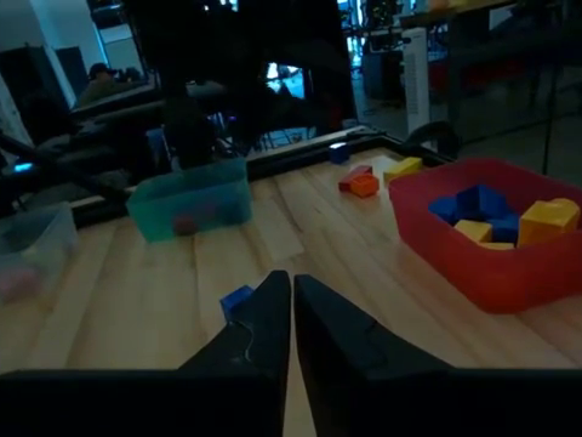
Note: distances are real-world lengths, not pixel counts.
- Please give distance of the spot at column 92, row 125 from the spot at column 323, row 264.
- 36.7 in
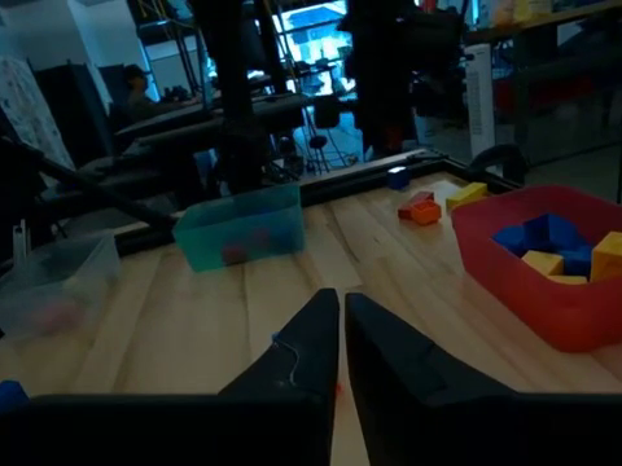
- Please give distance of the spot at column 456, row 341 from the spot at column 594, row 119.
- 158.8 in
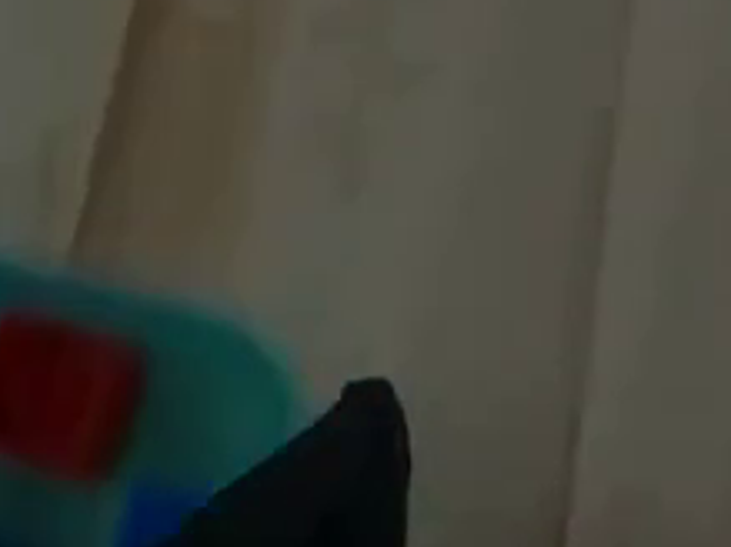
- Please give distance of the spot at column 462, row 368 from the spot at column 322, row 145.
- 2.8 in
